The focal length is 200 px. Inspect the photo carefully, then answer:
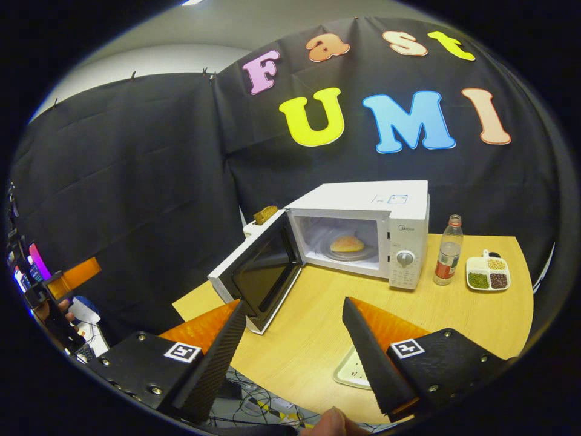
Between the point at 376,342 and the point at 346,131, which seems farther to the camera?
the point at 346,131

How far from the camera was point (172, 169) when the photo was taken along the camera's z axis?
3.434 feet

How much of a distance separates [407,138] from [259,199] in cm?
89.5

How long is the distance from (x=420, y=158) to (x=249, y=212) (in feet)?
3.345

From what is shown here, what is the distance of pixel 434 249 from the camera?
20.55 inches

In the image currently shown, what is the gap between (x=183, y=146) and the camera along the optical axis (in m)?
1.057

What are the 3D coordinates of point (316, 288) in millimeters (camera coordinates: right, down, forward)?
(78, 238, 538)

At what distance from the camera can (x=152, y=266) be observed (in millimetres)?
960

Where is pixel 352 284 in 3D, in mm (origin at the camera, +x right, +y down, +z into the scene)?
(180, 218, 512)

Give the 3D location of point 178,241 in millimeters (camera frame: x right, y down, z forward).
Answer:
(-752, 177, 1134)

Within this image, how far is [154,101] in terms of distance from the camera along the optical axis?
80.0 centimetres

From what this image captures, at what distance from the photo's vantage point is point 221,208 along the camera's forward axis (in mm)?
1176

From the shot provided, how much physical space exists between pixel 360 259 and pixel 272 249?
0.874ft

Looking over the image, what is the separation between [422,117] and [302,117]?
55.2cm

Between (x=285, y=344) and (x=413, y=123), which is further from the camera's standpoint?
(x=413, y=123)

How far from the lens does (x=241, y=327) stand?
0.400 feet

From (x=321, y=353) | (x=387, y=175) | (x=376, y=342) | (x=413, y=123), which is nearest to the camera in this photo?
(x=376, y=342)

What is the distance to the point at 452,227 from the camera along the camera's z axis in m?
0.324

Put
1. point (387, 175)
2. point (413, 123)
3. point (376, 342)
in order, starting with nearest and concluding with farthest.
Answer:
point (376, 342)
point (413, 123)
point (387, 175)

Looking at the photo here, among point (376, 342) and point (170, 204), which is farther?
point (170, 204)

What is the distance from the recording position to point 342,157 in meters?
0.814

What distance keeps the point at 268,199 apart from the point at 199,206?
499mm

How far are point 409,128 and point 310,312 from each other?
0.807 meters
